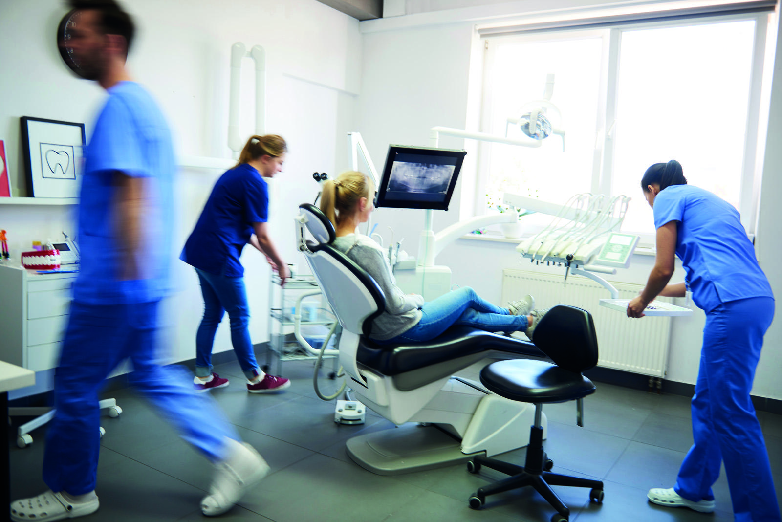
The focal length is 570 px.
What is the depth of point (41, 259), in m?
2.496
